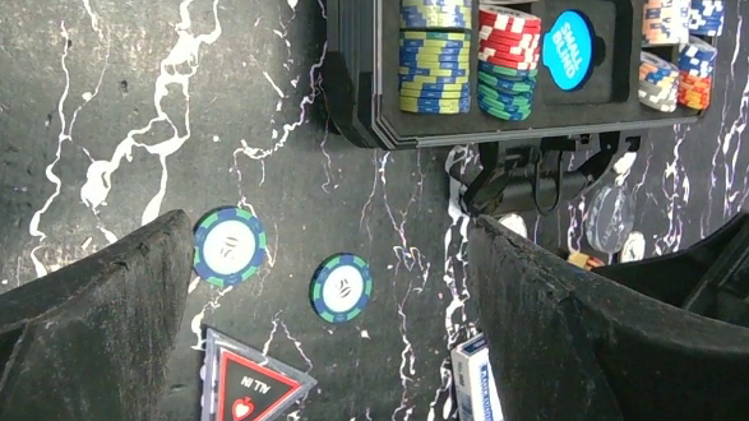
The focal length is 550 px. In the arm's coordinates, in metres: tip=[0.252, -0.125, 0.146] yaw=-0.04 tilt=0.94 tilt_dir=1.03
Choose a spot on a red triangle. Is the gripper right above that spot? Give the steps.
Red triangle: pixel (229, 359)
Spot straight below the gripper: (176, 175)
Error right in the image ≈ 0.022 m
Error up in the image ≈ -0.093 m
Image right, in the arm's axes = (cos(yaw), sin(yaw)) = (cos(-0.04), sin(-0.04)) = (0.999, -0.040)
Image up, in the arm's axes = (-sin(yaw), cos(yaw)) = (0.040, 0.999)
Move = error right × image right + error up × image up = 0.022 × (0.999, -0.040) + (-0.093) × (0.040, 0.999) = (0.018, -0.094) m
Goal = tip + move = (0.252, -0.125) + (0.018, -0.094) = (0.270, -0.219) m
Distance to move = √(0.018² + (-0.094)²) = 0.096 m
Lined up (within 0.02 m)? 0.096 ≥ 0.02, so no
